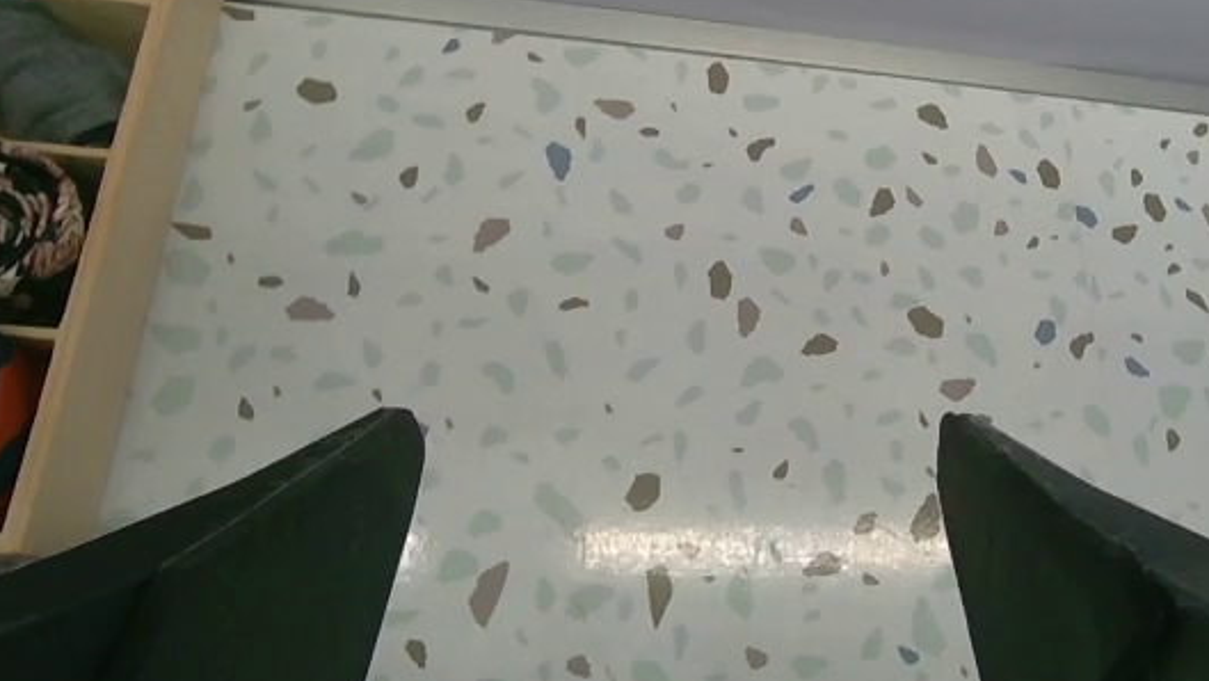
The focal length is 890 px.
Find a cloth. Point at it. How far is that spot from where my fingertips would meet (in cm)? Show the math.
Where the fingertips would meet: at (676, 431), depth ≈ 14.8 cm
Cloth: at (33, 225), depth ≈ 33.6 cm
Ahead = object depth − fingertip depth = 33.6 − 14.8 = 18.8 cm
Right of the fingertips ≈ -25.6 cm
Down from the fingertips ≈ -4.7 cm
Straight-line distance = √(ahead² + right² + down²) = √(18.8² + (-25.6)² + (-4.7)²) = 32.1 cm
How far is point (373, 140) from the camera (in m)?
0.439
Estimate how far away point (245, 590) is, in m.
0.093
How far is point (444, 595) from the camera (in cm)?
37.8
